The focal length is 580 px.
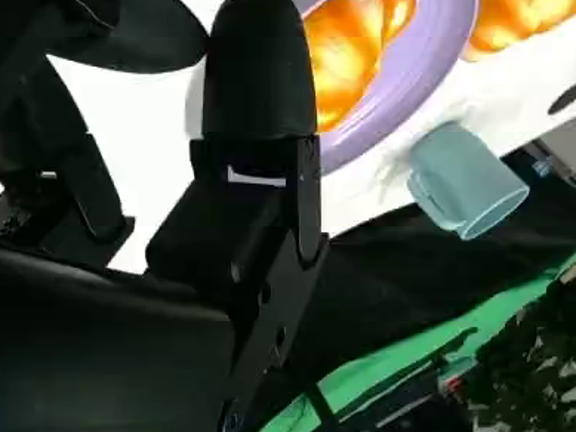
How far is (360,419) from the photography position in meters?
1.322

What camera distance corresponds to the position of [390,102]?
0.442 metres

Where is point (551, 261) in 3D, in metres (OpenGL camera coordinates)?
(0.503, -0.085, -1.154)

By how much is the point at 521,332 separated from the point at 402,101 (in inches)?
170.92

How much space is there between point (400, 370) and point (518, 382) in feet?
12.100

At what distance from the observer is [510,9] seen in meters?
0.393

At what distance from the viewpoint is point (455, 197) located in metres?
0.558

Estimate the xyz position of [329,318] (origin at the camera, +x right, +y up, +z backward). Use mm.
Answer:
(66, -168, -969)

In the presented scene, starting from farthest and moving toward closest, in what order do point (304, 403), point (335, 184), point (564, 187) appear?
point (564, 187)
point (304, 403)
point (335, 184)

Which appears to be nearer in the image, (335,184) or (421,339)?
(335,184)

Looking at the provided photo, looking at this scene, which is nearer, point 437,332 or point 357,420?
point 437,332

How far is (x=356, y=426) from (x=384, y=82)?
110.1cm

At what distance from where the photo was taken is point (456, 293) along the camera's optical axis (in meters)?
1.062

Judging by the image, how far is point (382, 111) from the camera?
17.61 inches

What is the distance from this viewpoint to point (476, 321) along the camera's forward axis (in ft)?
3.873

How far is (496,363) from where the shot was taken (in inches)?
175.69

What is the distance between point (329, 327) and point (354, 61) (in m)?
0.712

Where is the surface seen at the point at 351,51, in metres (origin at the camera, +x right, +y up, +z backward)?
(0.033, 0.087, -0.303)

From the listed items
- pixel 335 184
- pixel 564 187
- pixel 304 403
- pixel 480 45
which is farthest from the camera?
pixel 564 187

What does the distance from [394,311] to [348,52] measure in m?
0.764

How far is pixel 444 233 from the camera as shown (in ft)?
3.516

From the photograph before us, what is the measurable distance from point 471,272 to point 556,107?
422 millimetres

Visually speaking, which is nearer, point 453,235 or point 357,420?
point 453,235
